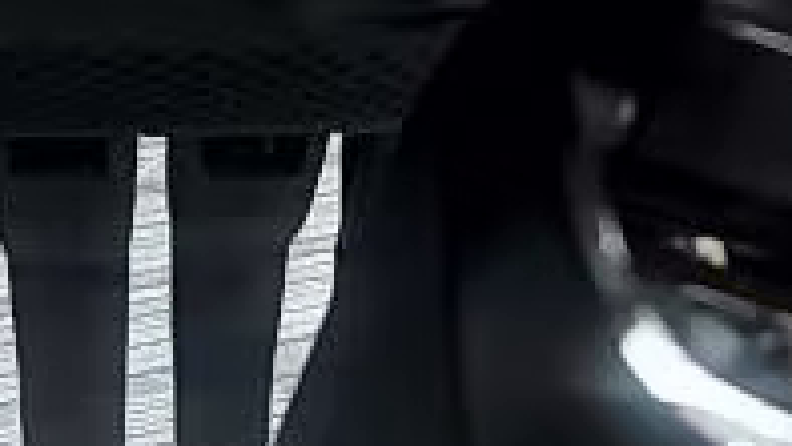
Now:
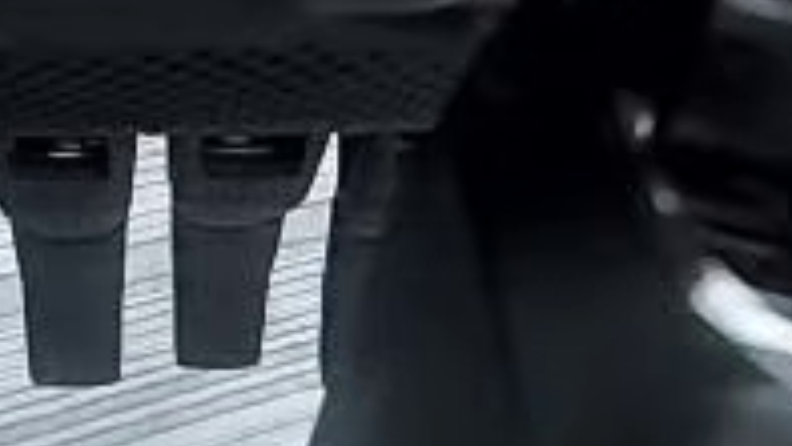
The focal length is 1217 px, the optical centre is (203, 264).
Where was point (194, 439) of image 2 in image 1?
hidden
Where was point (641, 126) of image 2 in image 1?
on the gripper
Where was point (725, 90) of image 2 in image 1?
on the gripper
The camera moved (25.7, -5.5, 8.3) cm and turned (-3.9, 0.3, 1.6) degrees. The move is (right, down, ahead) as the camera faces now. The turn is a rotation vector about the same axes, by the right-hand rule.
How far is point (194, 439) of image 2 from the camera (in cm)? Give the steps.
Same point in image 1: hidden, so can't triangulate
Depth by eye ≈ 60.6 cm
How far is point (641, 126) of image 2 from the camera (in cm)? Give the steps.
Same point in image 1: it moves with the camera, so can't triangulate
Depth by eye ≈ 6.6 cm
